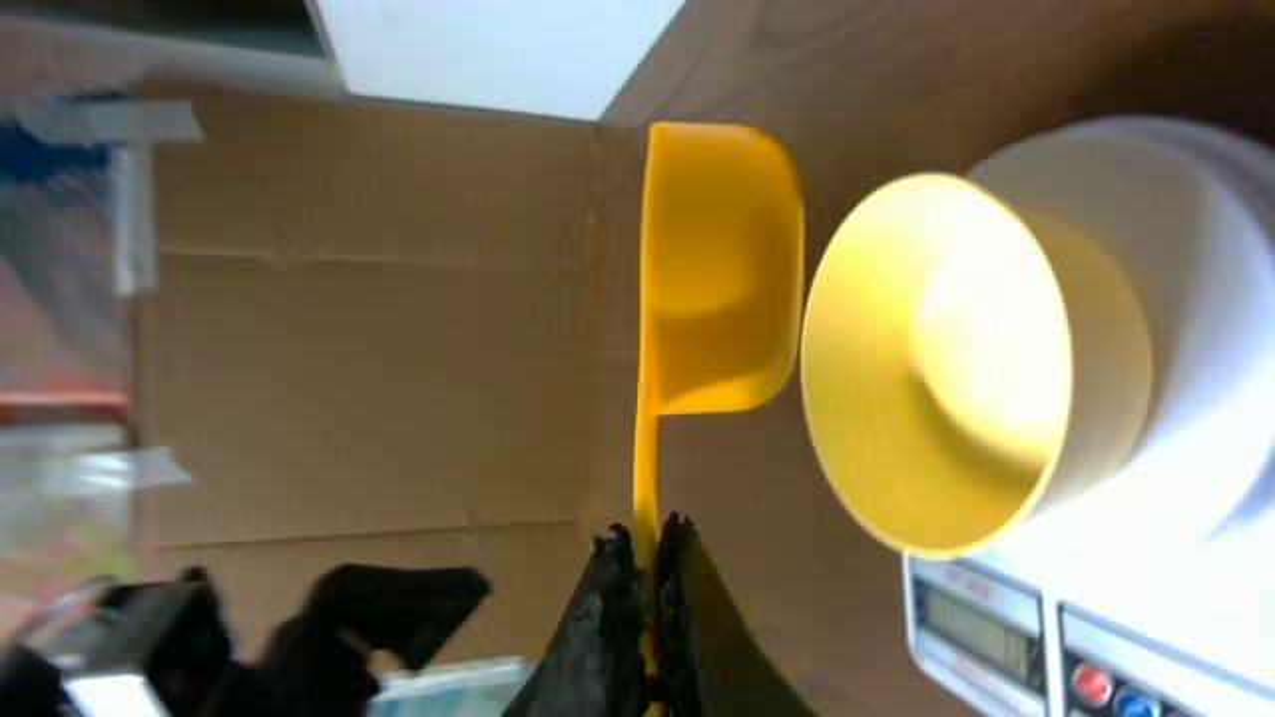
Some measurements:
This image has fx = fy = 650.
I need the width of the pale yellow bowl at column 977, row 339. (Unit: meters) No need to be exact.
0.11
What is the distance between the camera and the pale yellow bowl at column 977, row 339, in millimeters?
225
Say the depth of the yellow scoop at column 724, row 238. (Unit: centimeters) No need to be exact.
11
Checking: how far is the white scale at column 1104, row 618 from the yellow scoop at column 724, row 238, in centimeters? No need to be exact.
19
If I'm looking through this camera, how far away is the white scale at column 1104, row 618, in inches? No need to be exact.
8
